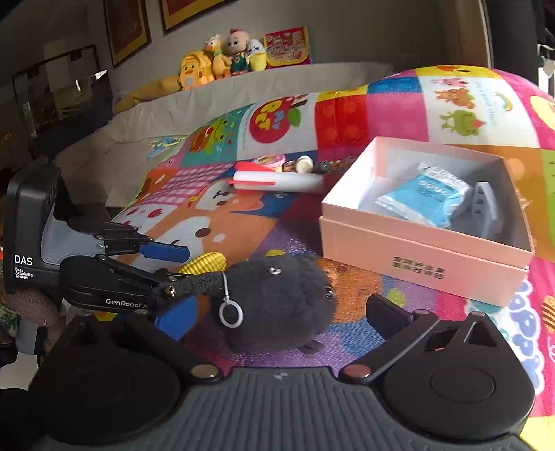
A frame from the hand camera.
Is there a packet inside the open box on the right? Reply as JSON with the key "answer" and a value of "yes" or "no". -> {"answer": "yes"}
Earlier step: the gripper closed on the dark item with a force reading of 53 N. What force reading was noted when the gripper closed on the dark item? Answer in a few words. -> 53 N
How far back from the lens is the blue packet @ (424, 198)? (in inches) Round it. Tell me briefly. -> 10 inches, roughly.
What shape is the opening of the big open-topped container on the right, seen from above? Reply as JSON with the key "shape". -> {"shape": "rectangle"}
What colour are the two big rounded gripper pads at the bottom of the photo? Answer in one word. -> Black
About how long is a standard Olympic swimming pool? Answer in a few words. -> 50 metres
